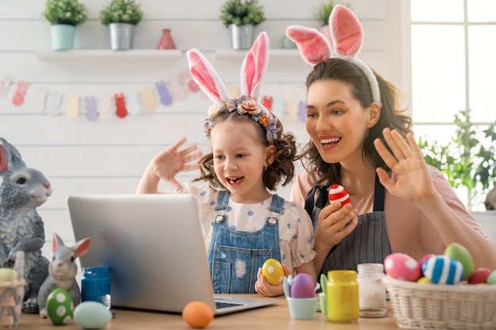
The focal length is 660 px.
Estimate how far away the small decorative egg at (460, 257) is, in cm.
116.2
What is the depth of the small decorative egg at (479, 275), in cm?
116.7
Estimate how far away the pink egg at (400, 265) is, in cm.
119.3
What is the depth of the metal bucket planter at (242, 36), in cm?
367.4
